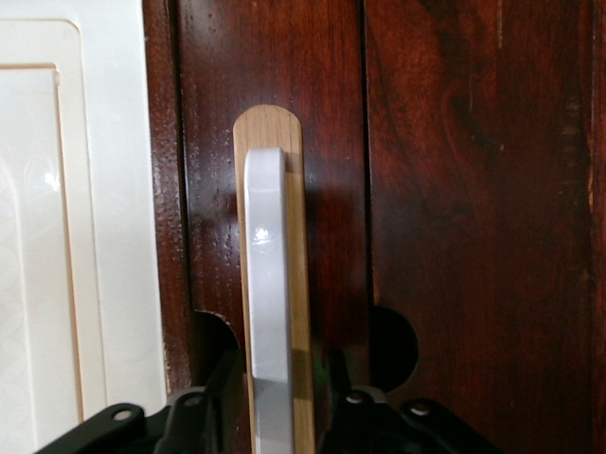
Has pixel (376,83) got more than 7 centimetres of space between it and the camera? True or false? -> True
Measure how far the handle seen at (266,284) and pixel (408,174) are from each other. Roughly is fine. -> Roughly 7 centimetres
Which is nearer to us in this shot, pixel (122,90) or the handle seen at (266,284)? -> The handle seen at (266,284)
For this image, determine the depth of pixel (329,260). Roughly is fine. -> Roughly 16 centimetres
